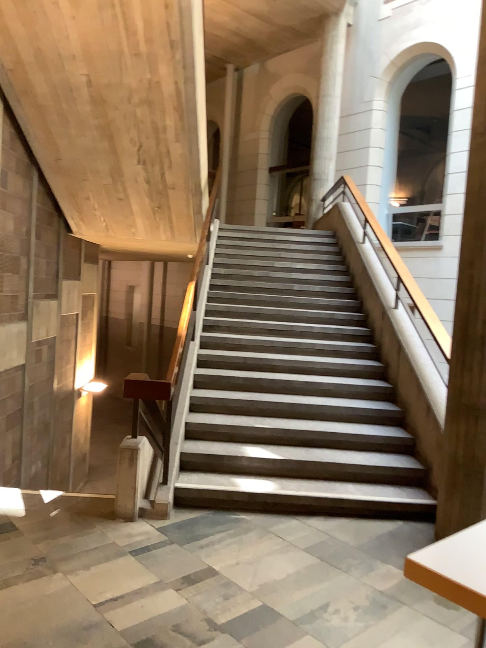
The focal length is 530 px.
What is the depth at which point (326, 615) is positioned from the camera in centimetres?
265

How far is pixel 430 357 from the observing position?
449 cm

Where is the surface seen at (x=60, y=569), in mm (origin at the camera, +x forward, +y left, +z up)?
(2898, 984, -1371)

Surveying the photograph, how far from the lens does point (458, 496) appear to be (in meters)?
3.44

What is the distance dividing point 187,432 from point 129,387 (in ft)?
2.37

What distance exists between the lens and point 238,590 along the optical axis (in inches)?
111

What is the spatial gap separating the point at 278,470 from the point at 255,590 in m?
1.41

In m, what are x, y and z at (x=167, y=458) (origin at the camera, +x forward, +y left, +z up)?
(4.06, 0.57, -1.07)

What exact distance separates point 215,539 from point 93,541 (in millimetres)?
744

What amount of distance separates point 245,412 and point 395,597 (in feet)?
6.86

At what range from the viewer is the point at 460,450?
3402 millimetres

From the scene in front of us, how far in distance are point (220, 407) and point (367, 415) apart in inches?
51.0

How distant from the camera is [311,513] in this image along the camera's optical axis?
151 inches

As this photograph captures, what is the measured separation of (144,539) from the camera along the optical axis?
3311 millimetres

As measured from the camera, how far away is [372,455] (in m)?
4.32

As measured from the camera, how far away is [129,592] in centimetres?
273

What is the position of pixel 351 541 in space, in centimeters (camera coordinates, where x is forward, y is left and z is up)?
(347, -71, -146)
